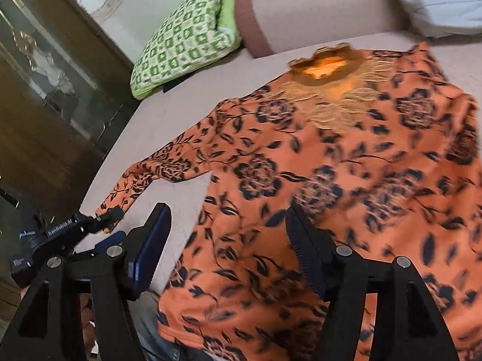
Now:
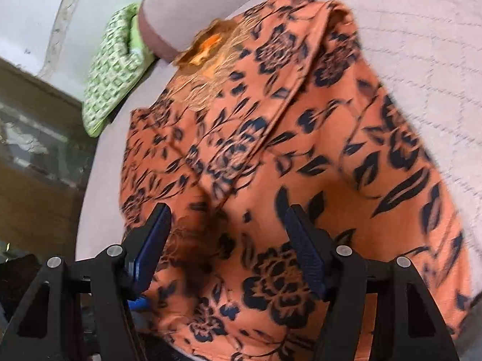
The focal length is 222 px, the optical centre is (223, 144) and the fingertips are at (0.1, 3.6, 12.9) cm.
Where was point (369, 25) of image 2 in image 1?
out of view
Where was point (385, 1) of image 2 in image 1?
out of view
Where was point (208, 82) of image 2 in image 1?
[333, 104]
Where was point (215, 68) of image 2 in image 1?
[342, 94]
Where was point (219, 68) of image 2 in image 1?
[348, 96]
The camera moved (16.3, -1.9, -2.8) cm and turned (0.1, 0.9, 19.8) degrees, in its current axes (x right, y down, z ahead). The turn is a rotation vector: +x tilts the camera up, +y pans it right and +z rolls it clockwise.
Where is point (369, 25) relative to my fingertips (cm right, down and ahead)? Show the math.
Same point in image 1: out of view, so can't triangulate
Depth by eye ~ 16.3 cm
Right of the camera ~ 14.8 cm
Down from the camera ~ -12.0 cm
From the fingertips = (right, down, depth) - fingertips = (14.8, -12.0, 16.3) - (0.1, 3.6, 12.9) = (14.7, -15.6, 3.4) cm
Would the fingertips close on that exact spot? no
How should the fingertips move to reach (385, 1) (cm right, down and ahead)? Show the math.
Same point in image 1: out of view, so can't triangulate
Depth by eye ~ 15.3 cm
Right of the camera ~ 17.5 cm
Down from the camera ~ -15.5 cm
From the fingertips = (right, down, depth) - fingertips = (17.5, -15.5, 15.3) - (0.1, 3.6, 12.9) = (17.4, -19.1, 2.4) cm
Would the fingertips close on that exact spot? no
